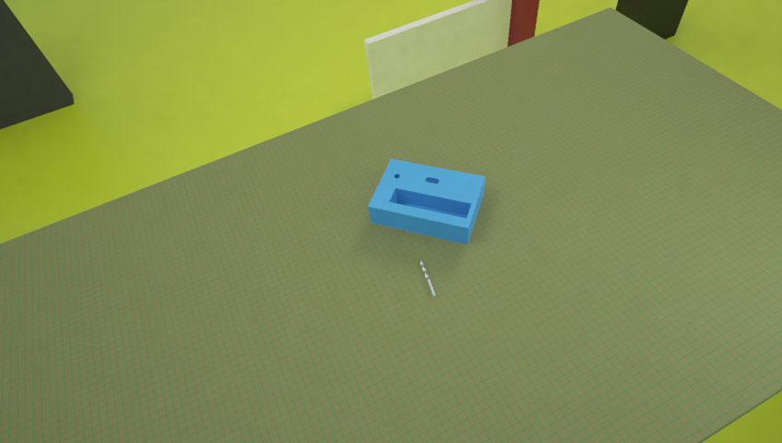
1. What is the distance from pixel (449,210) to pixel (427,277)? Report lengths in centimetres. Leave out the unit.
10.8
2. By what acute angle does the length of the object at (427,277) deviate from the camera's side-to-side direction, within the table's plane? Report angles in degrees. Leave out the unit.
75
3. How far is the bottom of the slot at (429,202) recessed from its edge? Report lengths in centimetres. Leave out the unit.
2.8
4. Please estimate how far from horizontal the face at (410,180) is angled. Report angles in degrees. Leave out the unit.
0
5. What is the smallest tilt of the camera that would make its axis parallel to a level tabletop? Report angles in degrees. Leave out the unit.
51
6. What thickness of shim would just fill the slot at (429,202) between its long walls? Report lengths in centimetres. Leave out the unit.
2.6
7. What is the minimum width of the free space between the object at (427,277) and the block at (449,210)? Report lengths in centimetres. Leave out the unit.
4.3
